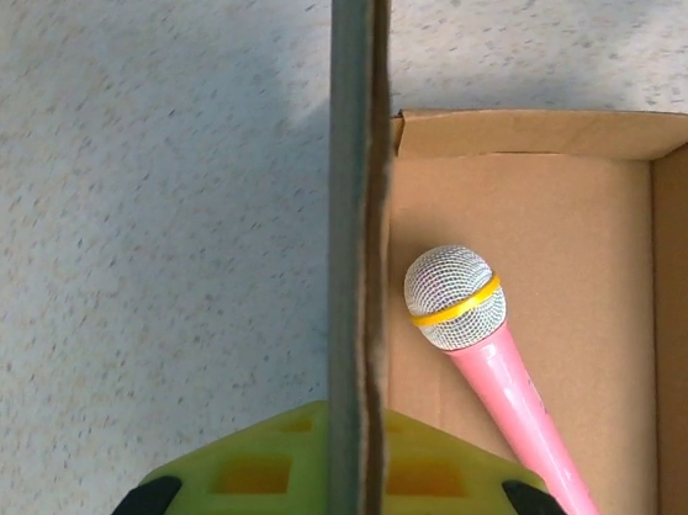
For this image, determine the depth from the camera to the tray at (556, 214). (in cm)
28.9 cm
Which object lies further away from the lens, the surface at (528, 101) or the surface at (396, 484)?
the surface at (528, 101)
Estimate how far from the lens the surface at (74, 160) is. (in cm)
30.5 cm
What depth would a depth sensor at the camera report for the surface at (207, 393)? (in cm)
29.7 cm
